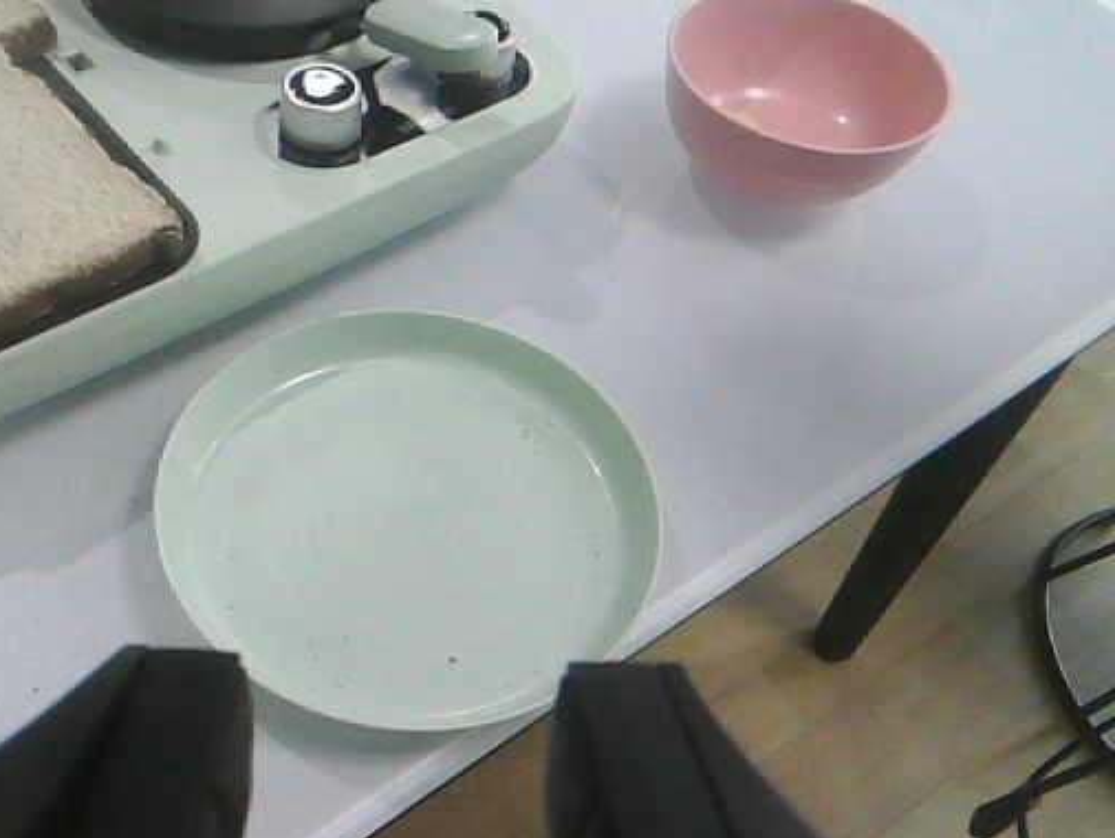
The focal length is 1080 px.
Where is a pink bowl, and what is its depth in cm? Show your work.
Pixel: (803, 100)
Edges: (668, 101), (948, 101)
Size in pixels = 948 − 668 = 280 px
Real size ≈ 13.3 cm
Distance from the camera = focal length × real size ÷ size in pixels = 1080 × 13.3 ÷ 280 = 51.3 cm
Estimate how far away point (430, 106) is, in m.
0.468
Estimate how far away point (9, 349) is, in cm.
37.2
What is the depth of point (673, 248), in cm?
52.2
